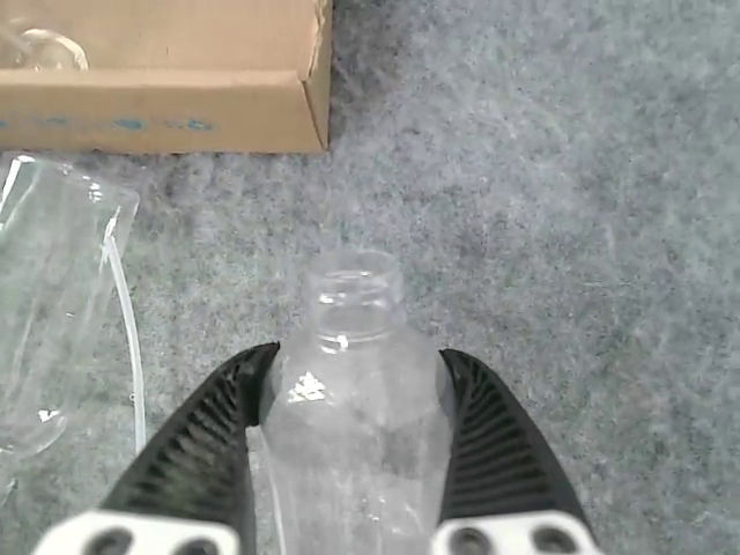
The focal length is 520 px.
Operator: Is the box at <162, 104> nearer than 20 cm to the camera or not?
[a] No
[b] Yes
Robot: b
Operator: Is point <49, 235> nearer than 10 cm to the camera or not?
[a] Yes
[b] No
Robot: b
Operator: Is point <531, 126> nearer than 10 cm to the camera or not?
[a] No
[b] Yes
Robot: a
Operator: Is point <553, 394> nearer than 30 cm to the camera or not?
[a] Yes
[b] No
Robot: a
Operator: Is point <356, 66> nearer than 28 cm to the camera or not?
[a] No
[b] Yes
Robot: b
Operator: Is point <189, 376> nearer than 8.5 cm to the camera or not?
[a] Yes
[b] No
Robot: b
